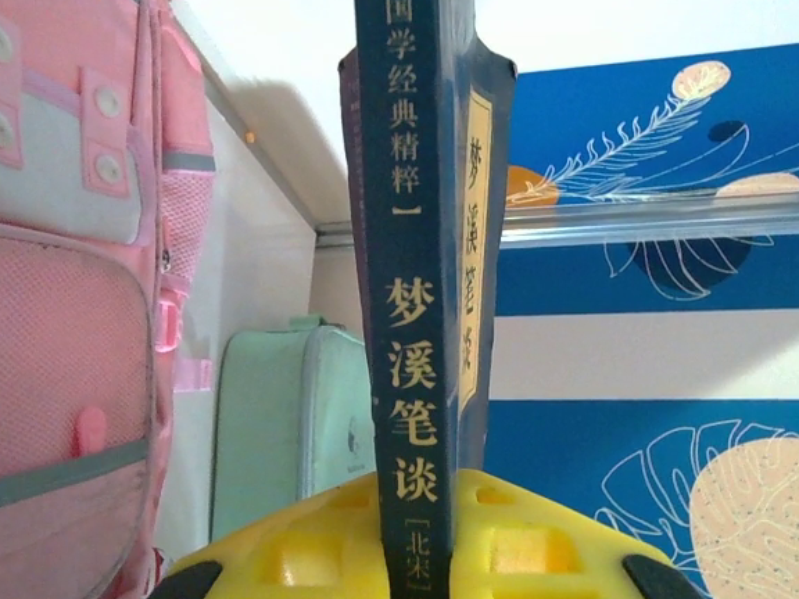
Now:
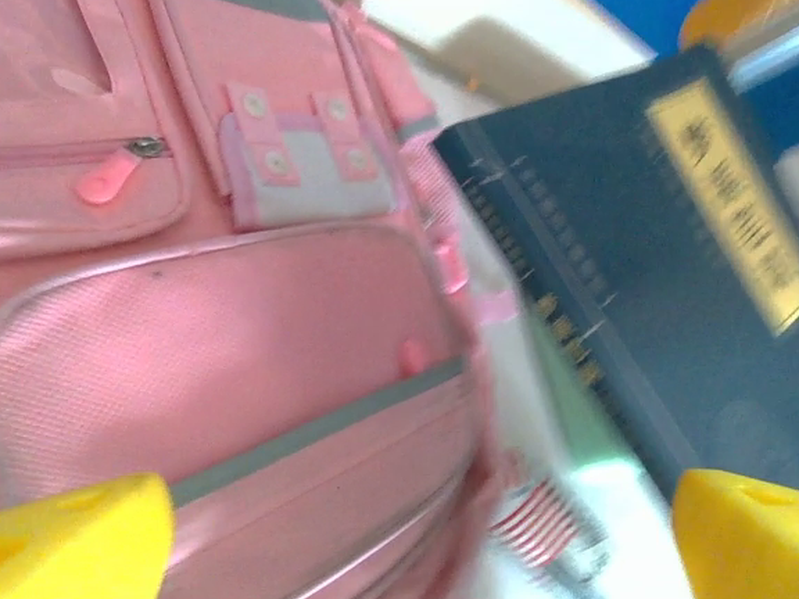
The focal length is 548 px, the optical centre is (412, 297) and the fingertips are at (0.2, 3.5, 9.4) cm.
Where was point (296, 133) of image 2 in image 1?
[42, 104]
